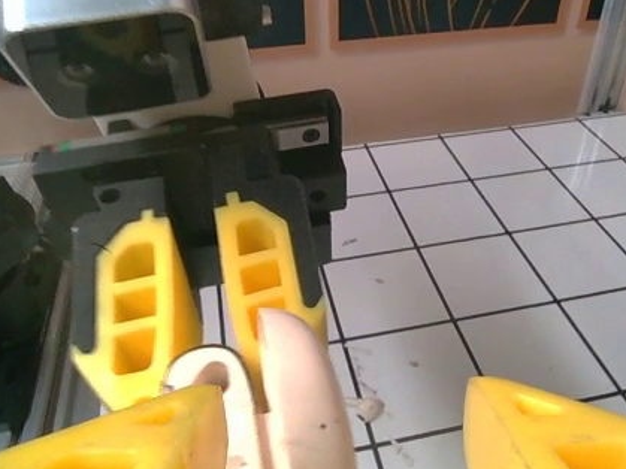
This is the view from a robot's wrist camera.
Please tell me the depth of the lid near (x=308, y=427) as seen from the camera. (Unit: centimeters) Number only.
11.5
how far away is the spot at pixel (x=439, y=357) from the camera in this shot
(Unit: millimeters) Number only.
494
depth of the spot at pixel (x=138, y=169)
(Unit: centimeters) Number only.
17.5
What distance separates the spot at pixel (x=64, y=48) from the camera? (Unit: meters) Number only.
0.124
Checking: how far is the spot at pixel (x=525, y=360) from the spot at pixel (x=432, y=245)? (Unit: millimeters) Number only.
156
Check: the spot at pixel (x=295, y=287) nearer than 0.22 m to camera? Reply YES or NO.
YES
